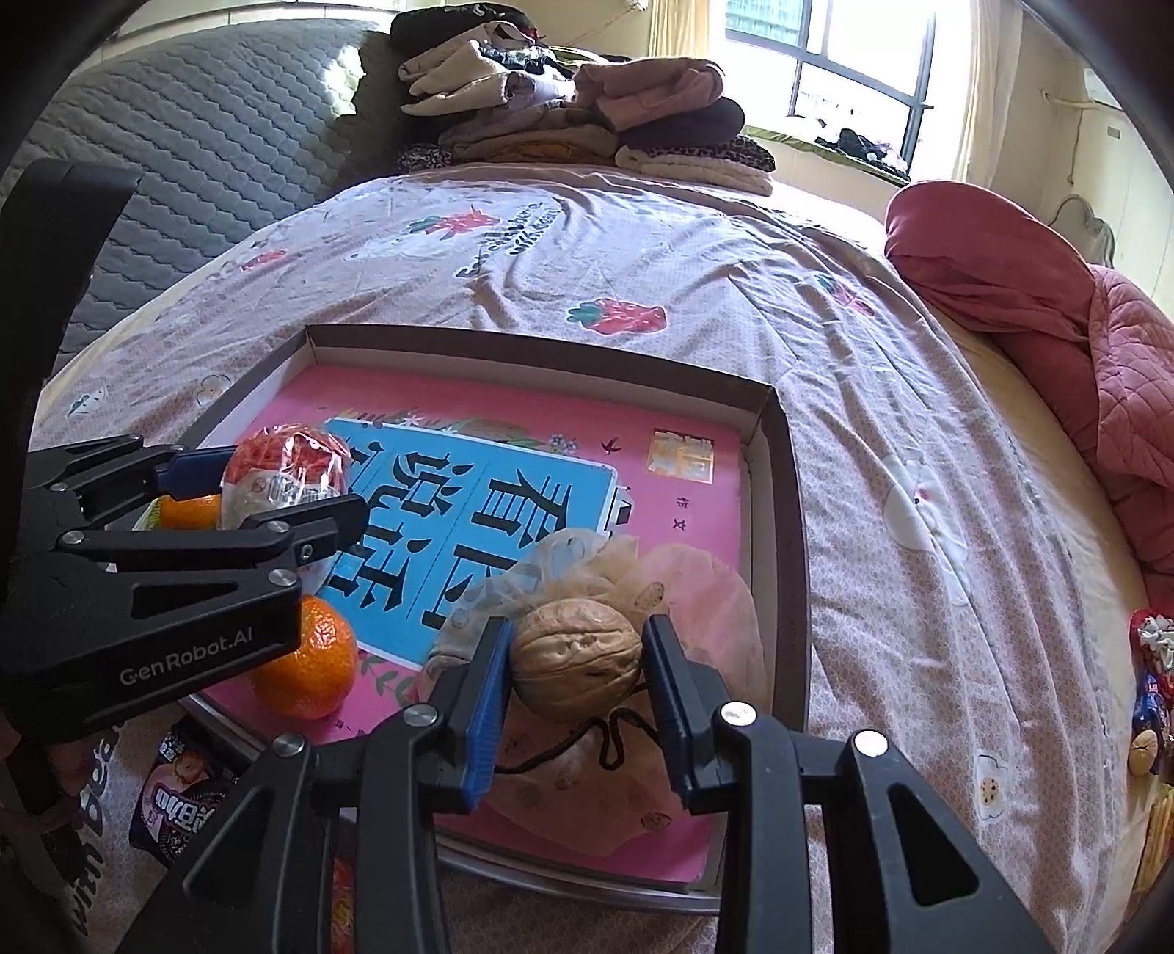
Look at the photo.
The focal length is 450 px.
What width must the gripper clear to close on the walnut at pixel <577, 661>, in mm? roughly 31 millimeters
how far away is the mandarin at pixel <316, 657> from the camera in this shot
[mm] roughly 111 millimeters
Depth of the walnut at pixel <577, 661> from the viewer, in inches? roughly 3.9 inches
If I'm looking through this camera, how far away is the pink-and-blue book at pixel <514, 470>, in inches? roughly 7.9 inches
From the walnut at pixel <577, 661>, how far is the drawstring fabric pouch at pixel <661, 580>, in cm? roughly 3.5 centimeters
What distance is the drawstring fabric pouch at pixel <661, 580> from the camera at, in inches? roughly 4.7 inches
